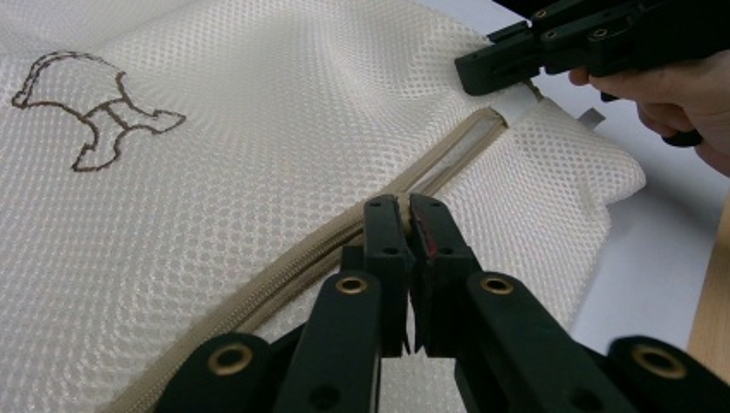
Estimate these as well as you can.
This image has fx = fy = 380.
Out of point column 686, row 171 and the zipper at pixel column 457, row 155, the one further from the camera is point column 686, row 171.
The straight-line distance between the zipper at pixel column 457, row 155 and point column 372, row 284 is 13 centimeters.
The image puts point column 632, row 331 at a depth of 18 centimeters.
